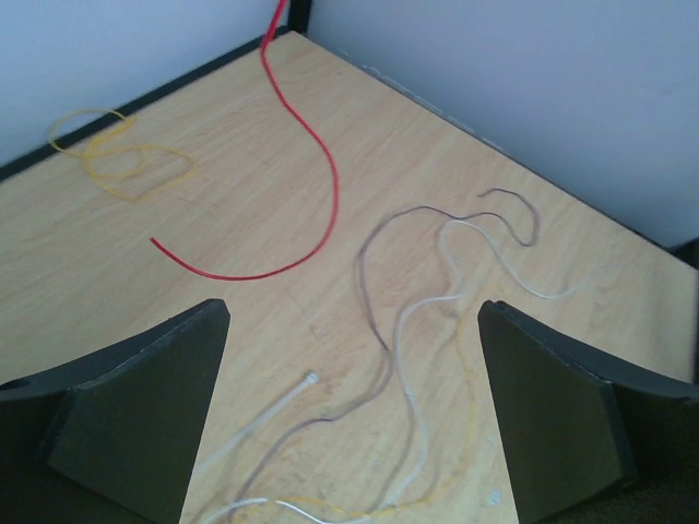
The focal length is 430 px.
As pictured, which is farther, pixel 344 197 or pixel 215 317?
pixel 344 197

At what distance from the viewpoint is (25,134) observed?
44.9 centimetres

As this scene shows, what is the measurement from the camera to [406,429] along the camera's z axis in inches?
14.64

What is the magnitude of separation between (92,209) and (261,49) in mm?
360

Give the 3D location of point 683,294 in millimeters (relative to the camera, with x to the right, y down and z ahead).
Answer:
(443, 43, 556)

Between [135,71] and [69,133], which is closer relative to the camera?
[69,133]

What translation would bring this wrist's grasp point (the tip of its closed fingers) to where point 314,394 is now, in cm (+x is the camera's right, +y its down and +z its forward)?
(-2.3, 9.7, 22.0)

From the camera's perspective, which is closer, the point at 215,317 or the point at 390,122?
the point at 215,317

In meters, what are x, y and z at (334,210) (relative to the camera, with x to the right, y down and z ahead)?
(-0.015, -0.059, 0.493)

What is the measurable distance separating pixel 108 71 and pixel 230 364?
0.376 meters

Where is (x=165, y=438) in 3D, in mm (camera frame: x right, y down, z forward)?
(-44, 43, 102)

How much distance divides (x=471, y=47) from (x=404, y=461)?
1.906ft

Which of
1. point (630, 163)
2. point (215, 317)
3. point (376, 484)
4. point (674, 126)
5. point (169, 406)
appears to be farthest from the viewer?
point (630, 163)

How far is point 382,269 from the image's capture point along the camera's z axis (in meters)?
0.463

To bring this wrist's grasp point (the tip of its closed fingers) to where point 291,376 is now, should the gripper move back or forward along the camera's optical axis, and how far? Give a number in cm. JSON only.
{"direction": "forward", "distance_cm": 22.5}

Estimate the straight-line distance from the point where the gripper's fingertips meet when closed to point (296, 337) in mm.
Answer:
254

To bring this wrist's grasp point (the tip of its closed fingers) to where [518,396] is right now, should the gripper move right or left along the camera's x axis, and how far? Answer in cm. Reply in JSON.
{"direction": "right", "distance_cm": 5.1}

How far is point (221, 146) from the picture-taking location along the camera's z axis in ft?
1.660

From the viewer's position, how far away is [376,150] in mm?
569

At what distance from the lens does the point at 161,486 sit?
0.100 meters

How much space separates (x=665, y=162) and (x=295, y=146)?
521 millimetres

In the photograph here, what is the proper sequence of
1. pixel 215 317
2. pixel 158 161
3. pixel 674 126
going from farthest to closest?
1. pixel 674 126
2. pixel 158 161
3. pixel 215 317

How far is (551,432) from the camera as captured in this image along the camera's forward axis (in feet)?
0.307

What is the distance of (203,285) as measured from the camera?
0.402 m

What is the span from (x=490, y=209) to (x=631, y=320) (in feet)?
0.703

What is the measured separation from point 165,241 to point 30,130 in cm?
20.2

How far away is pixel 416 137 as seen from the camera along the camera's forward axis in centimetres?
60.5
